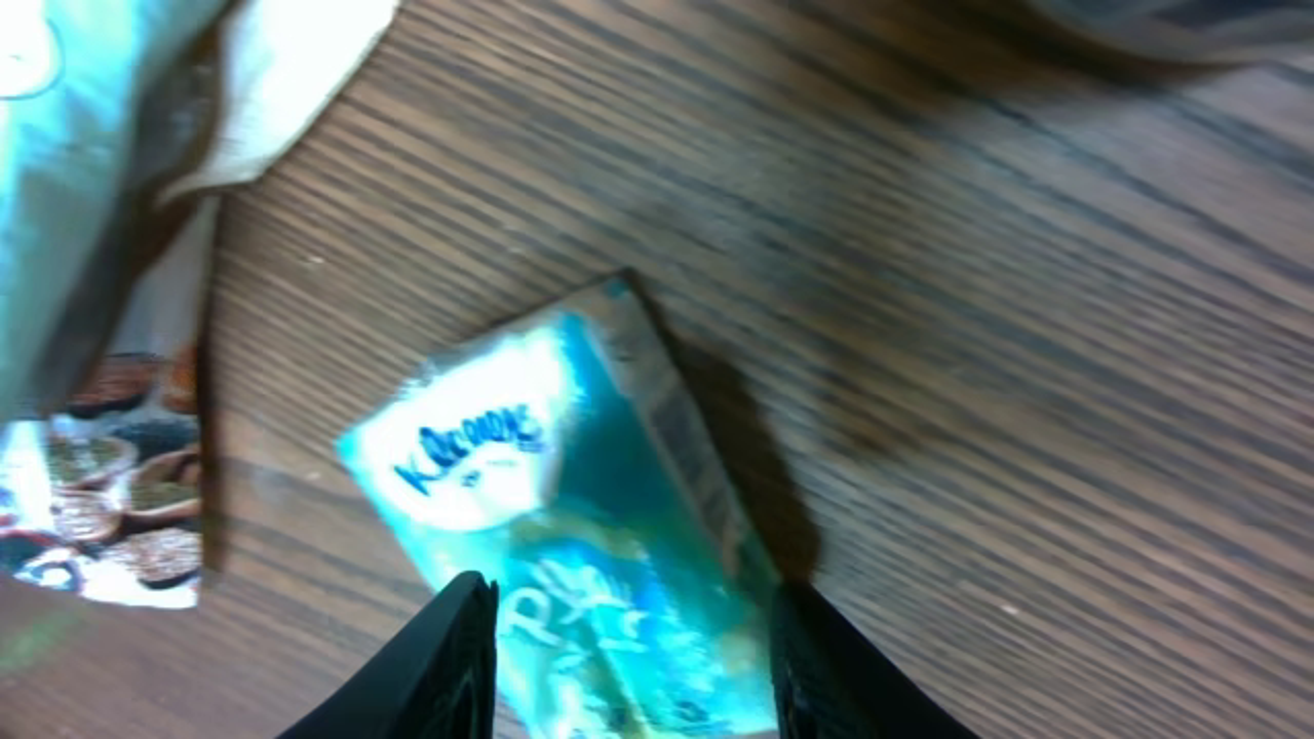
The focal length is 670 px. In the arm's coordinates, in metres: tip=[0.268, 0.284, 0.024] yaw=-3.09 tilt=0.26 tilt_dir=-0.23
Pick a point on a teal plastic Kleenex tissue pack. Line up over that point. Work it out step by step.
Teal plastic Kleenex tissue pack: pixel (536, 469)
Going straight down, the gripper lands at: (665, 570)
Error right in the picture ≈ -0.019 m
Error up in the picture ≈ 0.016 m
Picture right, in the arm's axes = (cos(yaw), sin(yaw)) = (cos(-3.09), sin(-3.09)) = (-0.999, -0.052)
Picture up, in the arm's axes = (-sin(yaw), cos(yaw)) = (0.052, -0.999)
Move = error right × picture right + error up × picture up = -0.019 × (-0.999, -0.052) + 0.016 × (0.052, -0.999) = (0.020, -0.015) m
New position = tip + move = (0.268, 0.284) + (0.020, -0.015) = (0.288, 0.269) m
Length of the move = √(0.020² + (-0.015)²) = 0.025 m
Lined up already (within 0.02 m)? 0.025 ≥ 0.02, so no
